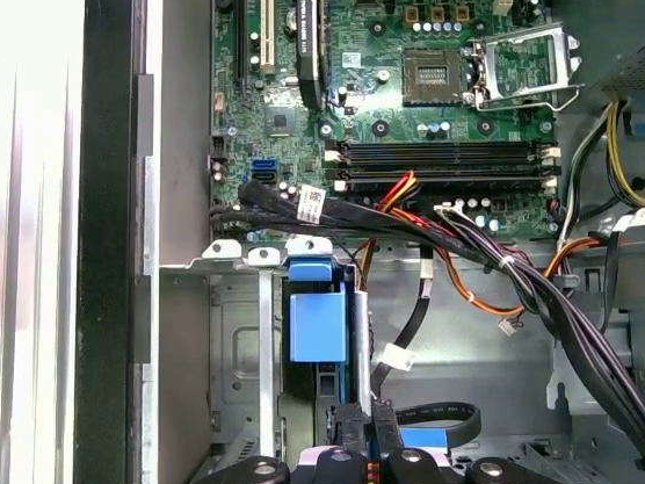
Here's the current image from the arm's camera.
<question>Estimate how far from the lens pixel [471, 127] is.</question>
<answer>32.3 centimetres</answer>
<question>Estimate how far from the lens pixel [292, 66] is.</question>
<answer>32.9 centimetres</answer>
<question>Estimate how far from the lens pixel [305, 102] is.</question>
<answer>29.5 centimetres</answer>
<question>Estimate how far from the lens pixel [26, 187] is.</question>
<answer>34.7 centimetres</answer>
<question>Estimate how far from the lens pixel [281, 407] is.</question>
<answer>17.9 centimetres</answer>
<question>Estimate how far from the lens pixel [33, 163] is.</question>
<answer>34.8 centimetres</answer>
